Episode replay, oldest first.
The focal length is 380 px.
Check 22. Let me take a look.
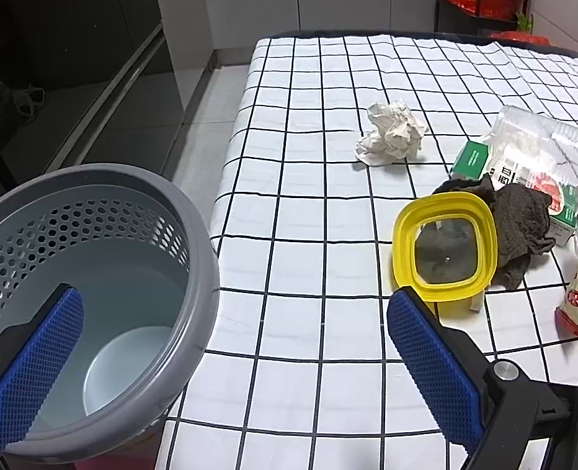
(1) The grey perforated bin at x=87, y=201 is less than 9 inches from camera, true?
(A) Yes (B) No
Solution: (B) No
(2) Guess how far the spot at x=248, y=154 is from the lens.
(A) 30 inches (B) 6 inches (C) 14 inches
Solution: (C) 14 inches
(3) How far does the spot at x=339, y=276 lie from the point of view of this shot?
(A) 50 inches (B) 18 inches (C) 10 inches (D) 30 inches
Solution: (C) 10 inches
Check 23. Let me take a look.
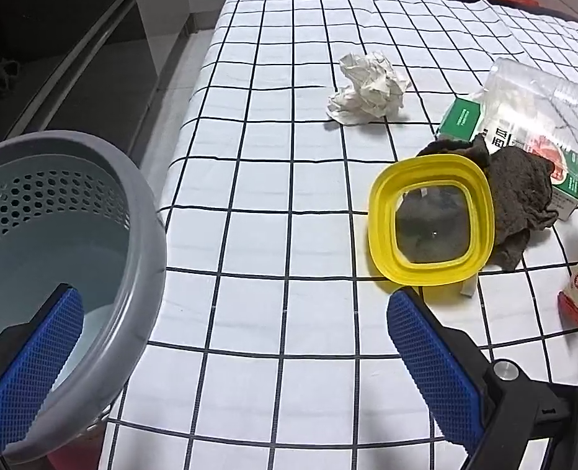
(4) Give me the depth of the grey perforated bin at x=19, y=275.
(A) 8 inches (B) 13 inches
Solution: (B) 13 inches
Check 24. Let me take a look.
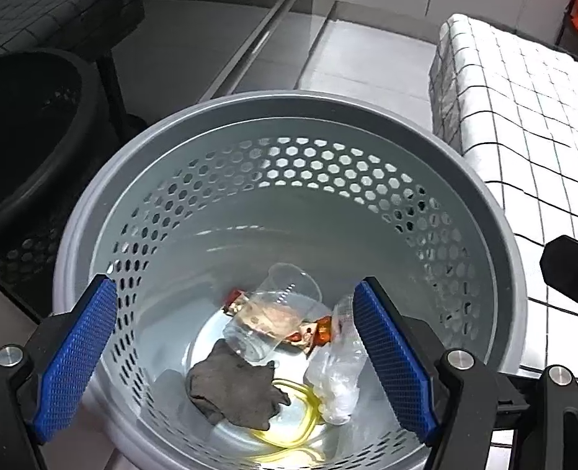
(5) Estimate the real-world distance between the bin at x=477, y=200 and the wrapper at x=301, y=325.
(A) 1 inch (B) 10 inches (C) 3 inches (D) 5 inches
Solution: (B) 10 inches
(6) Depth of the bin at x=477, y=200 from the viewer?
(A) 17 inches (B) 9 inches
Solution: (B) 9 inches
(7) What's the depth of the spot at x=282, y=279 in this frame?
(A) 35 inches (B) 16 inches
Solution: (B) 16 inches
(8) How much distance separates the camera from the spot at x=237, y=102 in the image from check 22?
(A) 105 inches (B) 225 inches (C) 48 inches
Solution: (C) 48 inches
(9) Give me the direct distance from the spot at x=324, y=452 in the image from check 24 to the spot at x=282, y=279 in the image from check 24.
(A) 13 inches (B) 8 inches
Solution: (B) 8 inches
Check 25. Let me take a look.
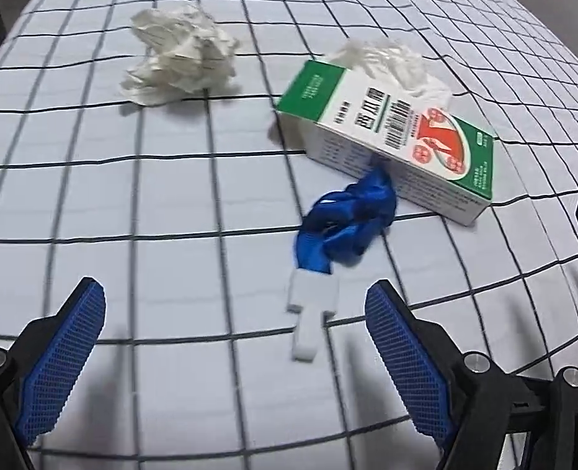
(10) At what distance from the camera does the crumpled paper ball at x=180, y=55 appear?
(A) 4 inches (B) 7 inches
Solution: (B) 7 inches
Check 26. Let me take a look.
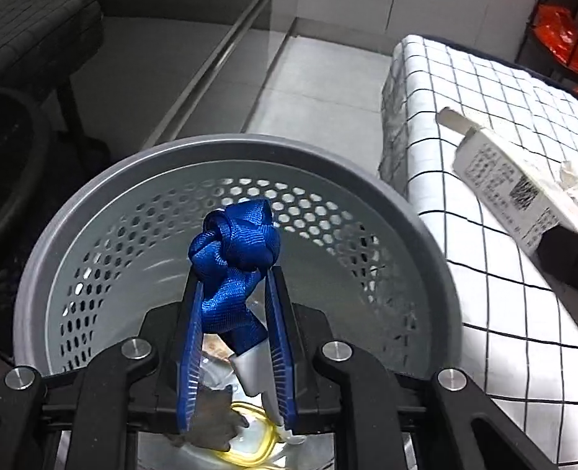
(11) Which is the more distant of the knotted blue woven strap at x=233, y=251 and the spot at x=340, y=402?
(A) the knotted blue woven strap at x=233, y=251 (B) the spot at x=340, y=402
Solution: (A) the knotted blue woven strap at x=233, y=251
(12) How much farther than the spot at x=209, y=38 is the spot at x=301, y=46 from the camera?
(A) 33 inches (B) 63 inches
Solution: (A) 33 inches
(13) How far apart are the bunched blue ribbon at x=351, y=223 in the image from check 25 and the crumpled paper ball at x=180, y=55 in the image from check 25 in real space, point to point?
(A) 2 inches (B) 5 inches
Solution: (B) 5 inches
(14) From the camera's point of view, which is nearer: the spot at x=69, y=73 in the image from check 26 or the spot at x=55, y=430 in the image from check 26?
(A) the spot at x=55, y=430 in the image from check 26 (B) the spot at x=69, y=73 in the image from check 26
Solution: (A) the spot at x=55, y=430 in the image from check 26
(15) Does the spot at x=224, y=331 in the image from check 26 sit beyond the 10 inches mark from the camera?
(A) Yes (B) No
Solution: (B) No
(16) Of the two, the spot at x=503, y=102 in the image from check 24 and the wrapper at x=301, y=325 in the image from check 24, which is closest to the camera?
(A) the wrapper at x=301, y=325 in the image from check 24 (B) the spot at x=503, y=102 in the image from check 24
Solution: (B) the spot at x=503, y=102 in the image from check 24
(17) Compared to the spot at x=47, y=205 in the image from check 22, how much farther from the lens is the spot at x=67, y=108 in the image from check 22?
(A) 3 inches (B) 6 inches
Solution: (B) 6 inches
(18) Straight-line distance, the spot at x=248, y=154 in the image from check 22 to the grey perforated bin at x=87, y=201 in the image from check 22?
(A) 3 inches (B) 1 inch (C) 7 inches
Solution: (C) 7 inches
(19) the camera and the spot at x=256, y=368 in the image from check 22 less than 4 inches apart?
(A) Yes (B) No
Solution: (B) No
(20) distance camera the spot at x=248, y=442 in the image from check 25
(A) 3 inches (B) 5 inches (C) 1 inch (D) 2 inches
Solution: (B) 5 inches
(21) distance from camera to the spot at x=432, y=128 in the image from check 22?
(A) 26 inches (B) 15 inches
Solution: (B) 15 inches
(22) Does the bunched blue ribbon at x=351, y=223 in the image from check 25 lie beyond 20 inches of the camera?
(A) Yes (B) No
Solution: (B) No
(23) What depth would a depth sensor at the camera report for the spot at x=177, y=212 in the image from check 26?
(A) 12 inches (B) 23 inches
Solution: (A) 12 inches
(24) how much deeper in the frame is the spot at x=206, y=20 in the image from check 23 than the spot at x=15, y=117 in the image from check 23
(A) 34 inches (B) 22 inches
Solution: (A) 34 inches
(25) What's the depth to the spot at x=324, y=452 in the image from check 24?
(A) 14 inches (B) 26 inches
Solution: (A) 14 inches
